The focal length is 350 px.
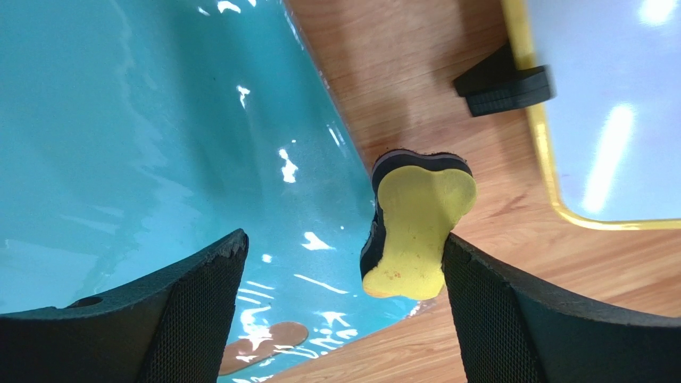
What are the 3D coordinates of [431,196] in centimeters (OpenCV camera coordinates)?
(3.2, 0.0, 12.8)

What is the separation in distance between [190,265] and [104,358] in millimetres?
41

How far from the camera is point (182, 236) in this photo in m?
0.18

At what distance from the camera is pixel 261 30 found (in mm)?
134

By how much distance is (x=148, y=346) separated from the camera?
7.5 centimetres

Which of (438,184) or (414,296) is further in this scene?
(414,296)

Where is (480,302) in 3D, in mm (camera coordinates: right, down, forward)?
(42, 33, 106)

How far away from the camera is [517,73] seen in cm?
13.1

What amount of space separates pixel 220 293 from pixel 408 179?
0.08 metres

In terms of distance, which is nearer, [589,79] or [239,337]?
[589,79]

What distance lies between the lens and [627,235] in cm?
24.5

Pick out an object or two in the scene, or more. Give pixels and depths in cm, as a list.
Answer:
- loose yellow eraser (416, 231): 13.7 cm

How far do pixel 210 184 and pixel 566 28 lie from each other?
0.520 feet

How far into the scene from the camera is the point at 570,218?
17.7 centimetres

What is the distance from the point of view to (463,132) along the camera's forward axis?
17.6 centimetres

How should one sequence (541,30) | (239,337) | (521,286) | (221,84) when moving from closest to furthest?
(521,286) < (541,30) < (221,84) < (239,337)

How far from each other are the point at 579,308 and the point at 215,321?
0.338ft

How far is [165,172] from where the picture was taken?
15.9cm
